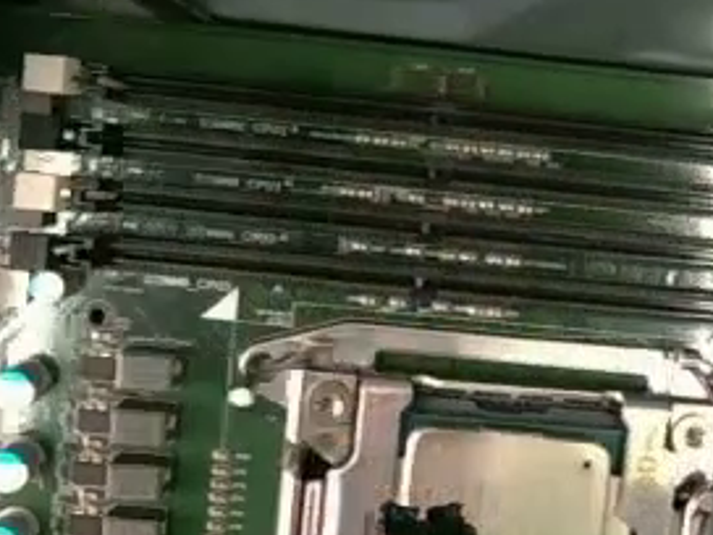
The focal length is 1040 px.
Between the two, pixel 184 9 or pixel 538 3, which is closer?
pixel 538 3

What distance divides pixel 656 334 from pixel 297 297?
7.0cm

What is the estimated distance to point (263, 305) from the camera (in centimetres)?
20.1

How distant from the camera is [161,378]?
0.195 m

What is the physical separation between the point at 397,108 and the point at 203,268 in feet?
0.157

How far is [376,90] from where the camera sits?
19.8 cm

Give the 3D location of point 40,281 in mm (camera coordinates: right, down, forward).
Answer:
(-58, 2, 191)

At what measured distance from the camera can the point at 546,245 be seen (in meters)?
0.200

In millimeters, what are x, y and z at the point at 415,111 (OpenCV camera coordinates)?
(11, -30, 197)

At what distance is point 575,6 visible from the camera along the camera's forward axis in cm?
15.0

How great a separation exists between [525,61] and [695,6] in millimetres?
58

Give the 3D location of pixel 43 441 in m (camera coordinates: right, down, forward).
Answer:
(-0.060, 0.033, 0.202)

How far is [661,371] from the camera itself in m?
0.202

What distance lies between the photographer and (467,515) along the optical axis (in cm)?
19.7

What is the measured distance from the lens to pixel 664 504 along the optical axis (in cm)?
19.9

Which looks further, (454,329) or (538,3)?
(454,329)

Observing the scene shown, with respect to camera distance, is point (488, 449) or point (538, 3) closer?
point (538, 3)

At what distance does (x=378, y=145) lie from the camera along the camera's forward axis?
7.77 inches

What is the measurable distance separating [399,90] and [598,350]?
0.063 m

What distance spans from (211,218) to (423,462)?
0.200 ft

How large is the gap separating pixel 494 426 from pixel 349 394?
0.092 ft
